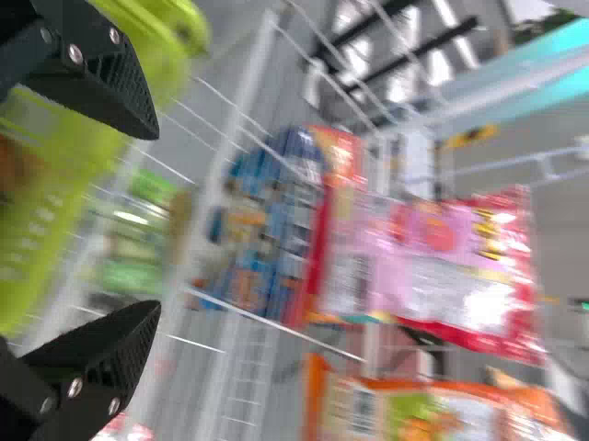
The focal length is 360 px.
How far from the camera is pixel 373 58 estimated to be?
2.96m

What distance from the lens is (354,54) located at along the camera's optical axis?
2.72 metres

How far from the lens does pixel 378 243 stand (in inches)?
13.02

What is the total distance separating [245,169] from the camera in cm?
52.1

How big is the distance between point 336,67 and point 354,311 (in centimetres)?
235.4

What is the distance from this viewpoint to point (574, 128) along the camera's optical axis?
158.9 cm

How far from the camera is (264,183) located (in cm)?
48.9

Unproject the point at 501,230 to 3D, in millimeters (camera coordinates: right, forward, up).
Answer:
(190, 338, -11)

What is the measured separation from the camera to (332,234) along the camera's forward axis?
0.35m

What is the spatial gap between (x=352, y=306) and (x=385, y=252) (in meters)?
0.06

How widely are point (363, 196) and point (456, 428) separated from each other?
0.21 metres

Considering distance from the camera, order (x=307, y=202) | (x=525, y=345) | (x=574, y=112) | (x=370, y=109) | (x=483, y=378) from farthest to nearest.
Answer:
(x=370, y=109) → (x=574, y=112) → (x=483, y=378) → (x=307, y=202) → (x=525, y=345)

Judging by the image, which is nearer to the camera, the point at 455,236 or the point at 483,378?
the point at 455,236

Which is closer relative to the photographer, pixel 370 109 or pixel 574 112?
pixel 574 112

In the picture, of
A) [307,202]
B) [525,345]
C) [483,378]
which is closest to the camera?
[525,345]

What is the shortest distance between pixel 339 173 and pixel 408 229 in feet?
0.59

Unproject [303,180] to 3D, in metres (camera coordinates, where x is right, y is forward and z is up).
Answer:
(0.006, 0.473, 0.049)

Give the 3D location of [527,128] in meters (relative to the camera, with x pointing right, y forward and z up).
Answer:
(1.123, 1.762, 0.444)

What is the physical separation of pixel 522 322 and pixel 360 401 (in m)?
0.16

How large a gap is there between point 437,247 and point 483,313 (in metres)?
0.07

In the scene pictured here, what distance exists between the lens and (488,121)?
1948 millimetres

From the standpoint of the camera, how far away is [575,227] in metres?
1.42

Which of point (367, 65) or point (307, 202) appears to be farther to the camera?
point (367, 65)
